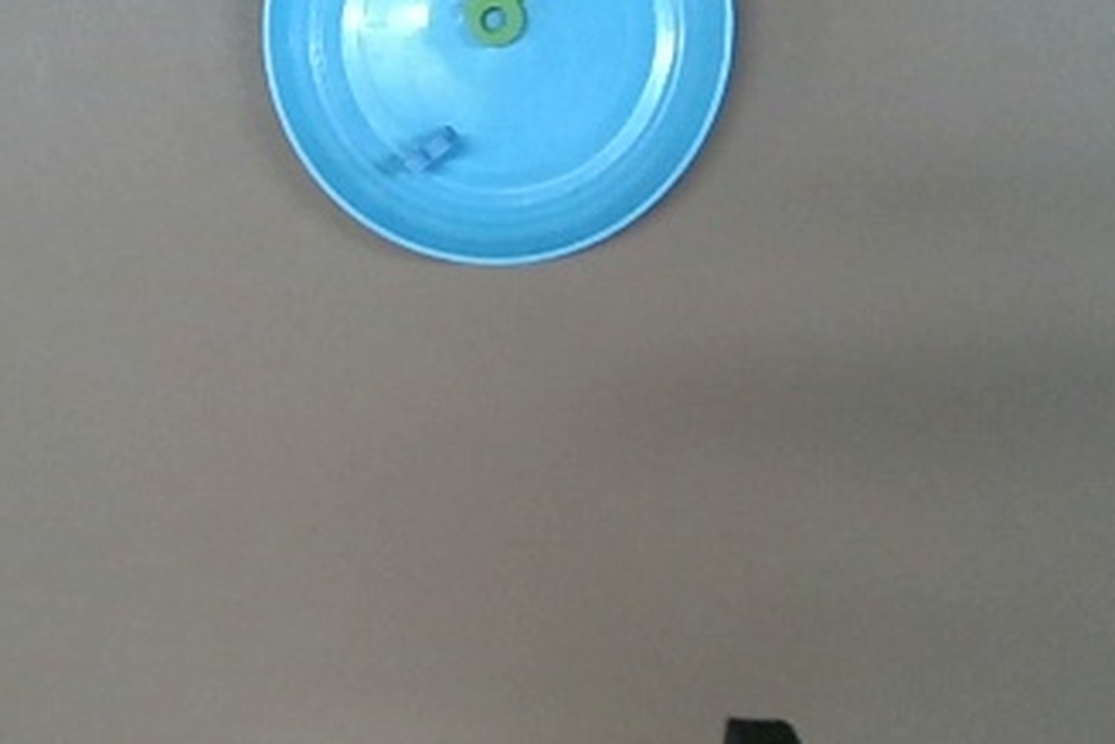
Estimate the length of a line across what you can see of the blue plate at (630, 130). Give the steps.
Physical size ≈ 20.0 cm
Opposite edges: (263, 27), (732, 27)
Size in the image = 732 - 263 = 469 px
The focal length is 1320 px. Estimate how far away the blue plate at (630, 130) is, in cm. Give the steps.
Distance = focal length · physical size / size in the image = 1320 · 20.0 / 469 = 56.3 cm
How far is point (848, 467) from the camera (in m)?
0.605
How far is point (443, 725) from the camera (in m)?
0.641
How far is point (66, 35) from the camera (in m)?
0.598
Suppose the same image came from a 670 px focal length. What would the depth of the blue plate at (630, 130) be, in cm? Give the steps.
Distance = focal length · physical size / size in the image = 670 · 20.0 / 469 = 28.6 cm
